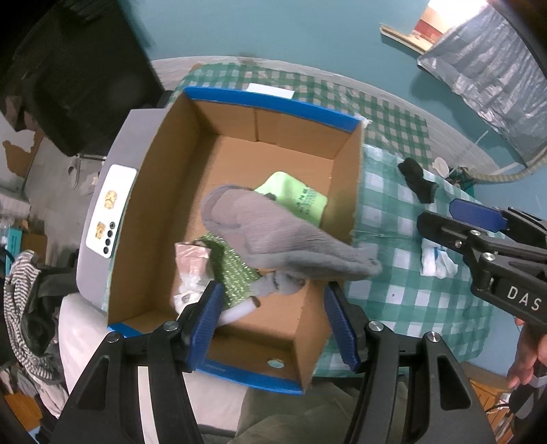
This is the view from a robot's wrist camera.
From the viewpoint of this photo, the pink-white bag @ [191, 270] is 238mm away.
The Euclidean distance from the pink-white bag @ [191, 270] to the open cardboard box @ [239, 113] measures 212mm.
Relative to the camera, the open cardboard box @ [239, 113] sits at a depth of 246mm.
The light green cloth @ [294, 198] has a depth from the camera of 282mm.
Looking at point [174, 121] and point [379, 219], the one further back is point [379, 219].
